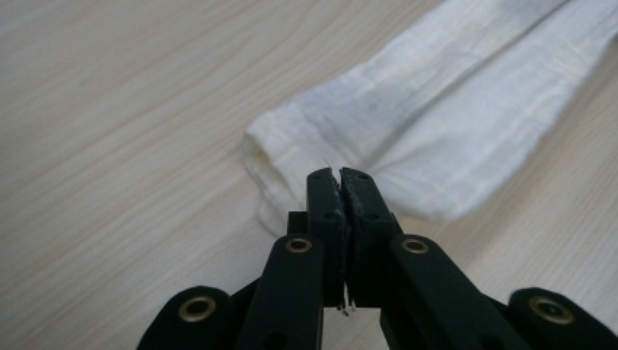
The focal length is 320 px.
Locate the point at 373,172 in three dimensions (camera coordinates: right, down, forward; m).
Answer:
(0.031, -0.001, 0.151)

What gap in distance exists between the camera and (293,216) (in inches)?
3.66

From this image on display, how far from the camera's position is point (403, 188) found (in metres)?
0.133

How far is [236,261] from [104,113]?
13.2 centimetres

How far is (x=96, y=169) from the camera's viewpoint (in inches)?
7.05

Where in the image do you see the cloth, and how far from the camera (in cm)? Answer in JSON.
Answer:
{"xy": [437, 124], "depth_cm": 16.3}

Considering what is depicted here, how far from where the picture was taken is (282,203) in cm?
16.2

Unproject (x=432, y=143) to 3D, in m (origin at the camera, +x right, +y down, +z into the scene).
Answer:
(0.061, -0.016, 0.157)

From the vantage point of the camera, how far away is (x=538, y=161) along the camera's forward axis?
6.62 inches

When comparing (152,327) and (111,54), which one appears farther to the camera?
(111,54)

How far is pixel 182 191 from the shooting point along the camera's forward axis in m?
0.171

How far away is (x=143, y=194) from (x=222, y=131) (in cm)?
5.5

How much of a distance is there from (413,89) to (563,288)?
0.404 ft

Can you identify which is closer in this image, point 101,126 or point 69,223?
point 69,223

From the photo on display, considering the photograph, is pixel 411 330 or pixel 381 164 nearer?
pixel 411 330

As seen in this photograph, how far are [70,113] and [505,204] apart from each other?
259 millimetres

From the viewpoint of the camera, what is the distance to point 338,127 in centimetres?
17.8

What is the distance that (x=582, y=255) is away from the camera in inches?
5.72
